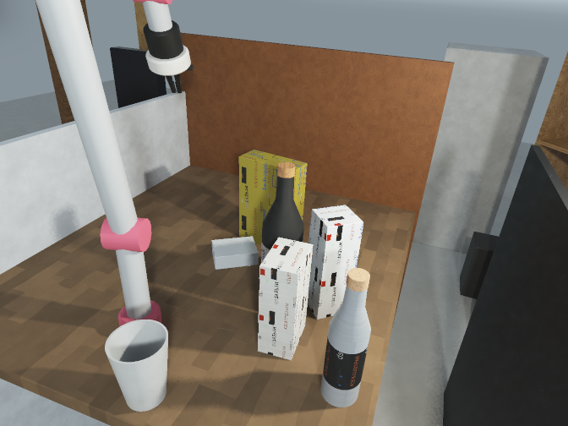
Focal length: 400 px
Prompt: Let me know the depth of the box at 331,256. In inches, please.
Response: 28.2

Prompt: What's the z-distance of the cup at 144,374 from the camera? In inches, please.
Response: 21.7

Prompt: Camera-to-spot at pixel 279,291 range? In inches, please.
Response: 24.8

